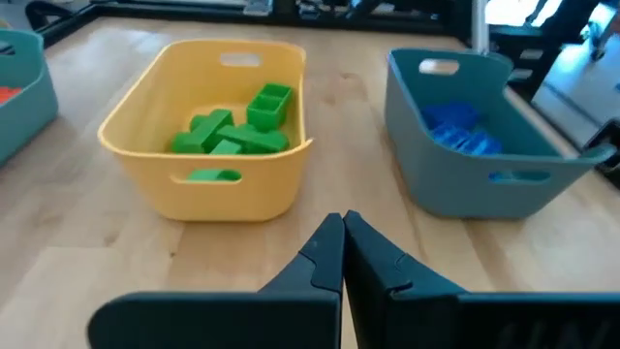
Okay, the point at column 131, row 227 versus the point at column 86, row 78: which one's closer to the camera?
the point at column 131, row 227
If I'm looking through this camera, how far away is the point at column 325, row 85? No need to be exact. Write numbers in words.
forty-five centimetres
I'm checking: the point at column 501, row 71 further than 51 centimetres from the camera?
no
What's the depth to the point at column 46, row 110? No need to be exact. Write numbers in words.
thirty-two centimetres
